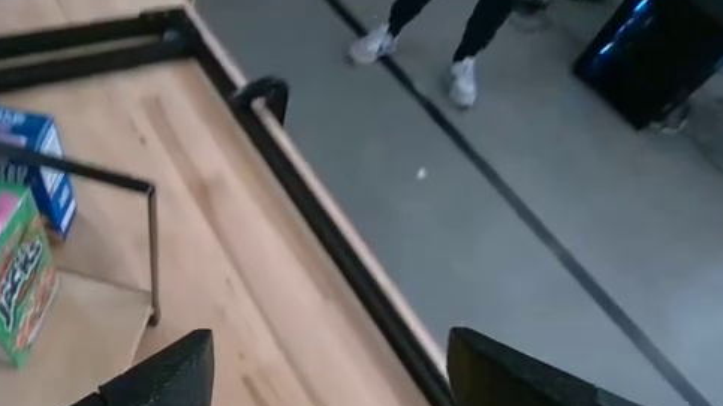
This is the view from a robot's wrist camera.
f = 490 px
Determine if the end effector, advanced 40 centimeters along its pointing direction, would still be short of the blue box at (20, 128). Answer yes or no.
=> No
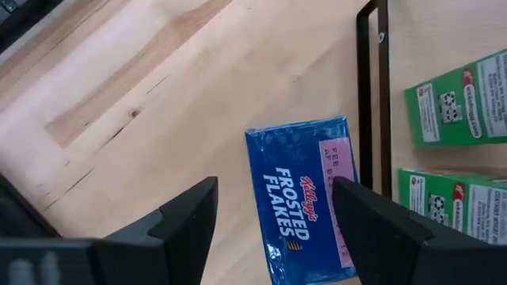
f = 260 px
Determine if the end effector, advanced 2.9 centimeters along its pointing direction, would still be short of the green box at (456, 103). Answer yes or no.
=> Yes
